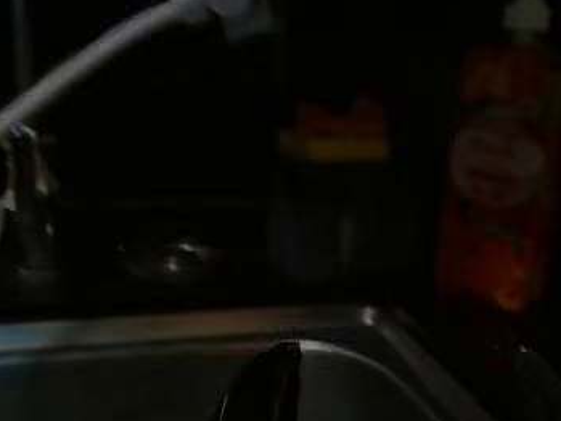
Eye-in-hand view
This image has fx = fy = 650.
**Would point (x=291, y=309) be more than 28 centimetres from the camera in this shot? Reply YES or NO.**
YES.

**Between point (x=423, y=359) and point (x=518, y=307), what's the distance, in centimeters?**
Roughly 9.3 centimetres.

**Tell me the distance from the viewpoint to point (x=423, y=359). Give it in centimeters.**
Roughly 44.3 centimetres.

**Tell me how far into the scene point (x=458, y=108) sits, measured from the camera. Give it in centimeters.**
Roughly 48.8 centimetres.

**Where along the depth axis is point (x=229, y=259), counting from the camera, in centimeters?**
Roughly 55.8 centimetres.

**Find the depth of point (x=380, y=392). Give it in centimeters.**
Roughly 45.0 centimetres.

